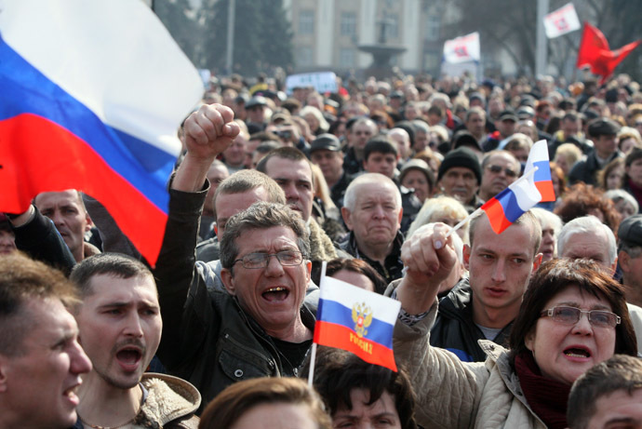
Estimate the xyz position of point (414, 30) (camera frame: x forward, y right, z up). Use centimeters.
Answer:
(7981, 789, 1555)

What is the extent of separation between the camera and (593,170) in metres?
10.7

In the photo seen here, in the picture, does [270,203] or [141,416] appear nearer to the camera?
[141,416]

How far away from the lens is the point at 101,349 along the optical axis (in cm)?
326

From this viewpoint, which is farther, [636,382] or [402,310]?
[402,310]

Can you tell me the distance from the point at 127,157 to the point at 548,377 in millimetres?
1755

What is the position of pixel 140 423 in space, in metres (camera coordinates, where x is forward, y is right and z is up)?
(3.22, -0.62, -0.71)

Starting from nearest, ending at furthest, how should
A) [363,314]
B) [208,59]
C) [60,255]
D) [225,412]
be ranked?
[225,412], [363,314], [60,255], [208,59]

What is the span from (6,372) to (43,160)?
84cm

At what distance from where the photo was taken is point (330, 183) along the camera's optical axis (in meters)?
9.62

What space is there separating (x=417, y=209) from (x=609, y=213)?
1985 mm

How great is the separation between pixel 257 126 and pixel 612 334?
9844 millimetres

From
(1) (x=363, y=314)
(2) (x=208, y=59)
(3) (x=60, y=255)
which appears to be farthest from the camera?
(2) (x=208, y=59)

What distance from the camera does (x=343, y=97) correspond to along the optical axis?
21.6 m

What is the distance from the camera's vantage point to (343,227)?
7547 mm

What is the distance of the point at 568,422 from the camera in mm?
3074

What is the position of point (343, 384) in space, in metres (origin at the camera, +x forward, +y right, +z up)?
(3.15, 0.08, -0.57)

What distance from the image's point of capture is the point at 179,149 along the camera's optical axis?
10.3 feet

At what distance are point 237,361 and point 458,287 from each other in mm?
1407

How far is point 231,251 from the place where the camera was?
394 cm

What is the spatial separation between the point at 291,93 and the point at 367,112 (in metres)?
6.10

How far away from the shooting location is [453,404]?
3506 mm
